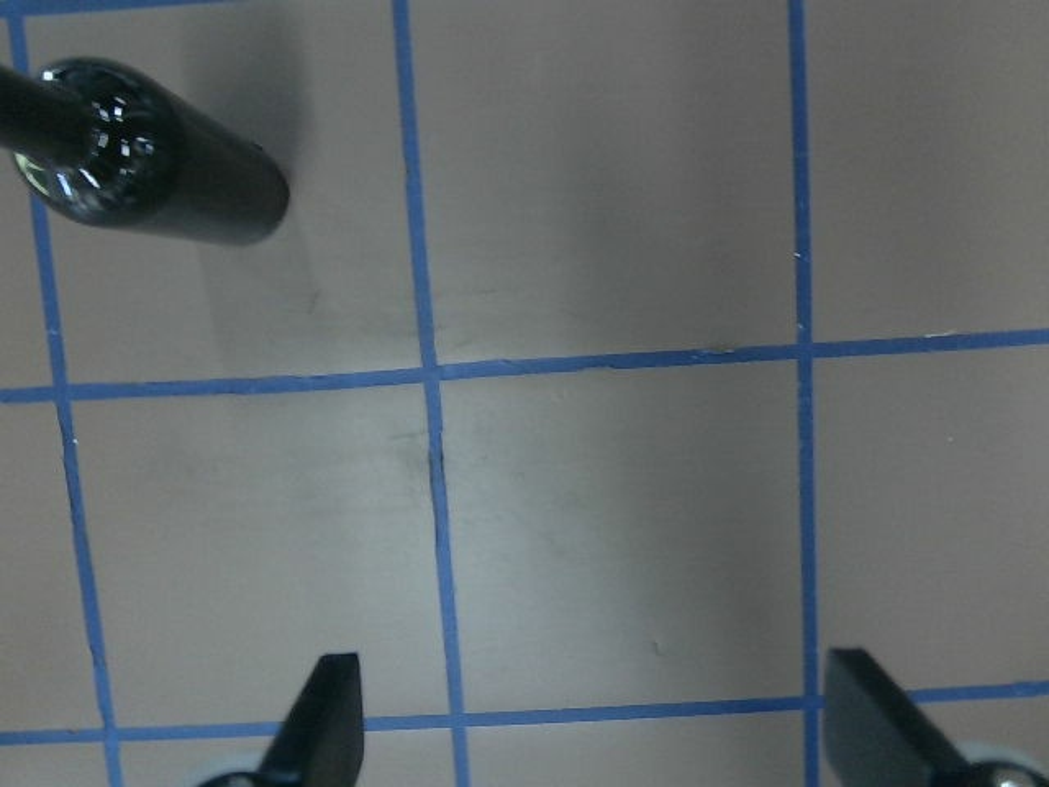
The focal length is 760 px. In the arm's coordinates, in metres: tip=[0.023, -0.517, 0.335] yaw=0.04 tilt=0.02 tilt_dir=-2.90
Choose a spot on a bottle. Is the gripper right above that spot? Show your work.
Bottle: pixel (110, 148)
Where the gripper would land: (558, 427)
Offset right in the image ≈ -0.183 m
Offset up in the image ≈ 0.141 m
Image right, in the arm's axes = (cos(yaw), sin(yaw)) = (cos(0.04), sin(0.04)) = (0.999, 0.040)
Image up, in the arm's axes = (-sin(yaw), cos(yaw)) = (-0.040, 0.999)
Move = offset right * image right + offset up * image up = -0.183 * (0.999, 0.040) + 0.141 * (-0.040, 0.999) = (-0.188, 0.134) m
New position = tip + move = (0.023, -0.517) + (-0.188, 0.134) = (-0.165, -0.383) m
Distance to move = sqrt((-0.188)^2 + 0.134^2) = 0.231 m
Lined up (within 0.02 m)? 0.231 >= 0.02, so no
